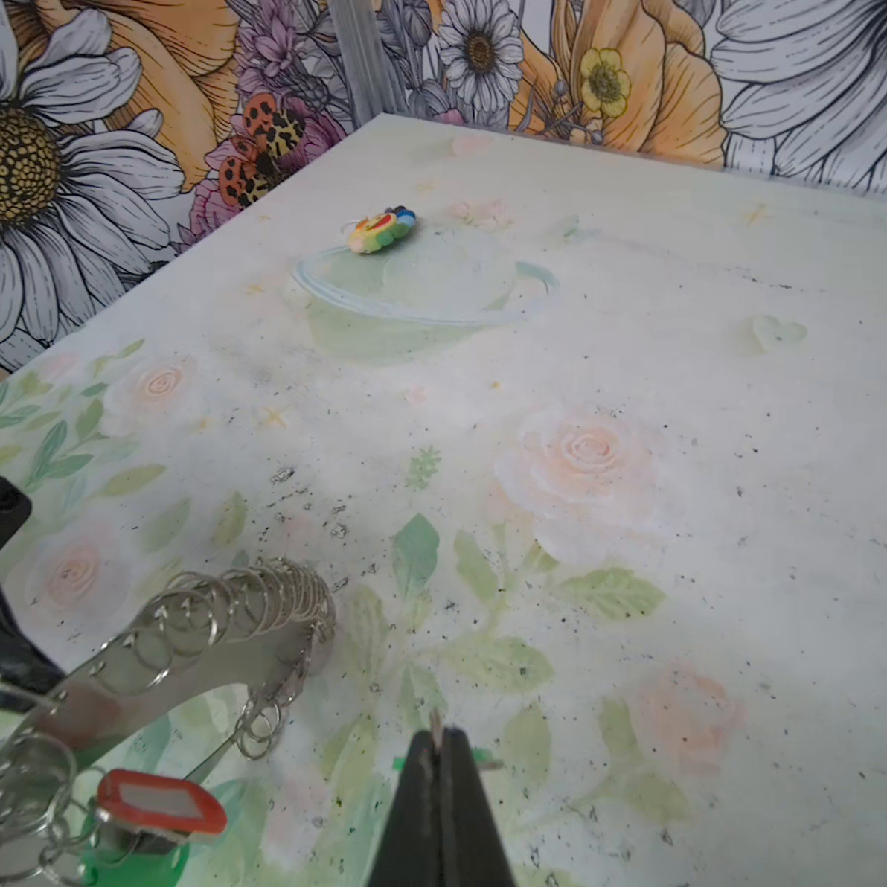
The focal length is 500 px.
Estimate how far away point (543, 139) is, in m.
0.618
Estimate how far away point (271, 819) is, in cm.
24.6
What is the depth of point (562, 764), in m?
0.234
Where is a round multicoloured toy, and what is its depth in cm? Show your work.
Location: (380, 231)
Opposite edges: (349, 246), (414, 213)
Apparent size = √((414 − 349)² + (246 − 213)²) = 73 px
True size ≈ 7.1 cm
Depth = focal length × true size / apparent size = 500 × 7.1 / 73 = 48.6 cm
